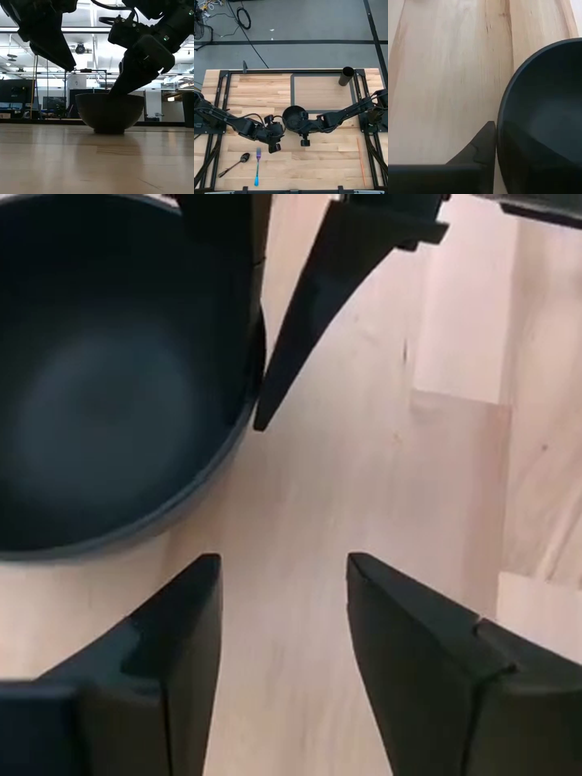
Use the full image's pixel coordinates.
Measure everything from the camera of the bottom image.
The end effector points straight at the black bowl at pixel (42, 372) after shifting 96 mm to the left and 26 mm up.
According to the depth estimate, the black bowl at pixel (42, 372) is 225 mm from the camera.
